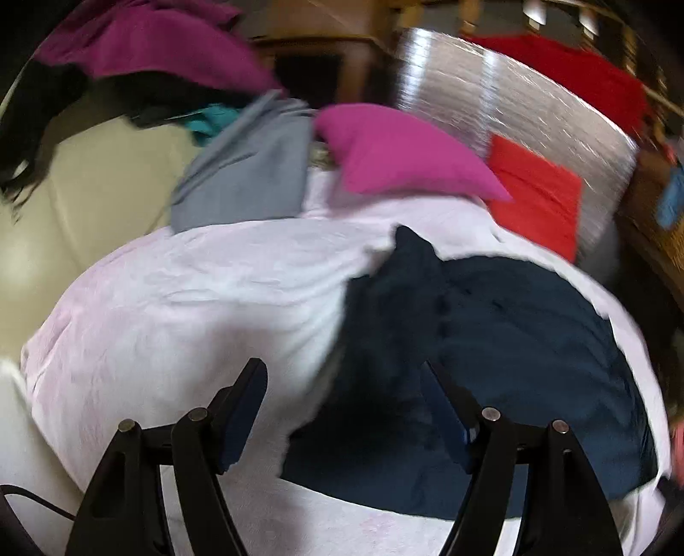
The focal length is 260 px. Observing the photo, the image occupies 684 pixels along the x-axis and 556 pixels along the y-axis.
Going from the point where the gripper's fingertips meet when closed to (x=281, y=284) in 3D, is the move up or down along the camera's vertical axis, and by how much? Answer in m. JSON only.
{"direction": "up", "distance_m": 0.045}

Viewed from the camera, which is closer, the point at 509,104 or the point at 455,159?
the point at 455,159

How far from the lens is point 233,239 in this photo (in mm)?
399

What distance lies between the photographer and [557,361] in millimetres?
204

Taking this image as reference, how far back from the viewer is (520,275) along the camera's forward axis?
0.28 meters

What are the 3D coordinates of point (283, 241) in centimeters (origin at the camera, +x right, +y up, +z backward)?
(-9.4, 8.3, -41.5)

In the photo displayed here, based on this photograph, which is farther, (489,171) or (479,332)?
(489,171)

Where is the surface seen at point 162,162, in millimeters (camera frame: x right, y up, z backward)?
(-330, 240, -356)

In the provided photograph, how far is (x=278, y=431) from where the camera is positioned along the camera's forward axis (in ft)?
0.64

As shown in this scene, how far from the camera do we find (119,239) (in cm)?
30.3

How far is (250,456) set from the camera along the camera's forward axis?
6.91 inches

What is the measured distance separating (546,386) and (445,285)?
0.552 ft

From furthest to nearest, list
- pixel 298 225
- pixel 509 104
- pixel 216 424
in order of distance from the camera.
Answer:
pixel 509 104 → pixel 298 225 → pixel 216 424

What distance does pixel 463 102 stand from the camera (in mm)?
659

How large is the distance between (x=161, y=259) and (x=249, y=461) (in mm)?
321

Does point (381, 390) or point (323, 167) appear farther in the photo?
point (323, 167)

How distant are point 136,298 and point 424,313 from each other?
35.8cm

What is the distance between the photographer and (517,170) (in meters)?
0.65

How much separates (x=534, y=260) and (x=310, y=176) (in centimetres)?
56.9

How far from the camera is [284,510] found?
14.7cm

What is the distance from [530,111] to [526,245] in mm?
530

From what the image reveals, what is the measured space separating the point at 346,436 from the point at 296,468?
0.142ft

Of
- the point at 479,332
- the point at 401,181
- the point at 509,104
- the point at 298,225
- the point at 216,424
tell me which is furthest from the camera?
the point at 509,104

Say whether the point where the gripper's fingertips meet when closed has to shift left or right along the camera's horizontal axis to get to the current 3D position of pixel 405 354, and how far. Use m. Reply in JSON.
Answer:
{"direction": "right", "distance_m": 0.054}

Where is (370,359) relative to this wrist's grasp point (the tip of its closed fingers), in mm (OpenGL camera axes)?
(25, -20, -78)

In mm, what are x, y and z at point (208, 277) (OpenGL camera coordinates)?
(-180, 20, -324)

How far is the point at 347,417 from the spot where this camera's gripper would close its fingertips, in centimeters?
7.5
